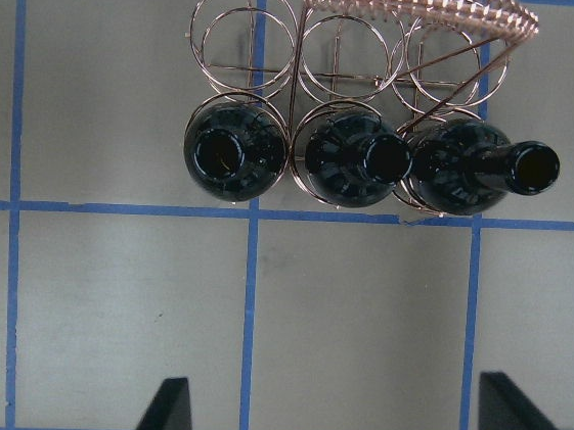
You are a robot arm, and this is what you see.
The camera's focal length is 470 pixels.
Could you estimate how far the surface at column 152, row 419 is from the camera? Looking through the camera, the surface at column 152, row 419 is about 120 mm away.
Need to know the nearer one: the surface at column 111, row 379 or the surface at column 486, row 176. Comparing the surface at column 111, row 379 with the surface at column 486, row 176, the nearer to the camera is the surface at column 486, row 176.
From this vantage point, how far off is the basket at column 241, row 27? Seen from the camera, the basket at column 241, row 27 lies at a depth of 486 mm.
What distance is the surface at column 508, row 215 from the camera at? The estimated depth of the surface at column 508, row 215 from the camera is 502 mm.
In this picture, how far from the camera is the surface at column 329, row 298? Measured from the camera, the surface at column 329, row 298 is 505 mm away.
